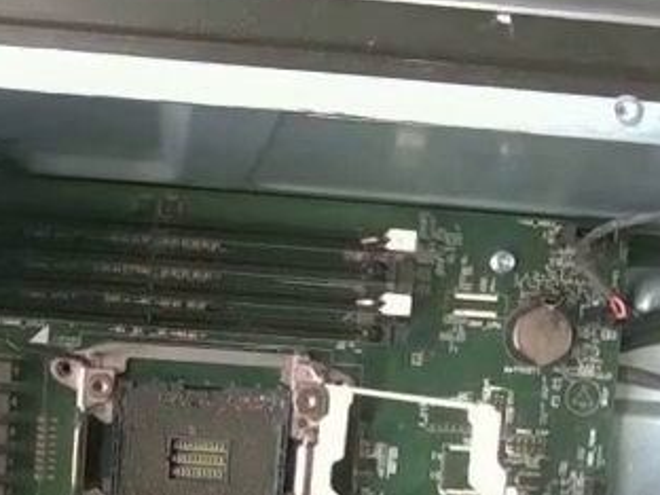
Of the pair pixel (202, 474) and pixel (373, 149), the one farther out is pixel (202, 474).
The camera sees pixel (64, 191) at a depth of 27.9 cm.
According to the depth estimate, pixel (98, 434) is 27.1 cm from the camera.
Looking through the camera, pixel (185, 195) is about 28.5 cm away.
